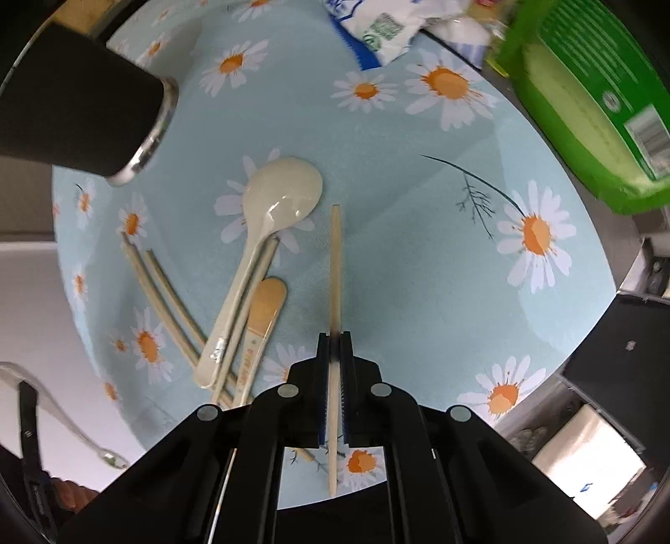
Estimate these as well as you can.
- Point to a single chopstick.
- column 335, row 268
- Point to the daisy-print tabletop.
- column 418, row 268
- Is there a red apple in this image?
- No
- Estimate the camera's range to the spot at column 484, row 165.
- In camera coordinates, the spot at column 484, row 165 has a depth of 11.4 cm.
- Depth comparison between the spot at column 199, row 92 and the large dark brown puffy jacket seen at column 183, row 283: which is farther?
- I don't see the large dark brown puffy jacket anywhere in the frame.
- Determine whether the spot at column 235, row 259 is positioned farther from the camera than the spot at column 499, row 273.
- Yes
